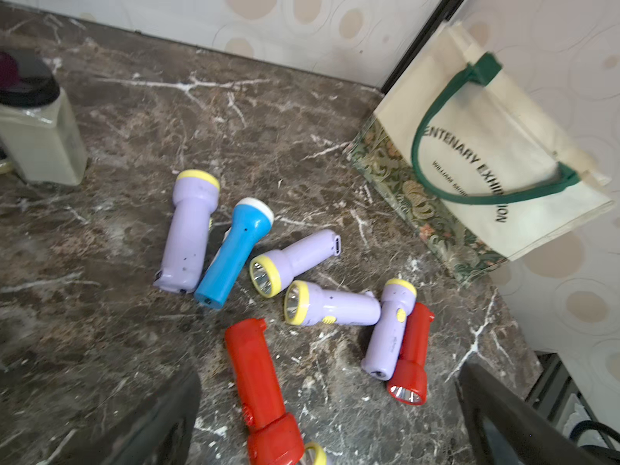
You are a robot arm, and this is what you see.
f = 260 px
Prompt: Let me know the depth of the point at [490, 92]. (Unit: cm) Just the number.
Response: 29.6

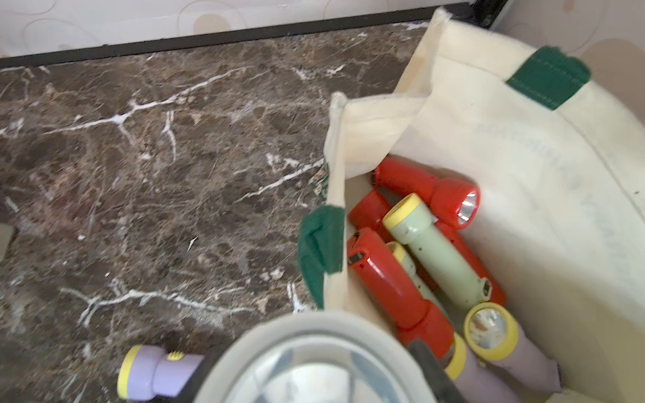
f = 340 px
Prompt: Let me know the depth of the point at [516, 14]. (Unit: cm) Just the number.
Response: 48.5

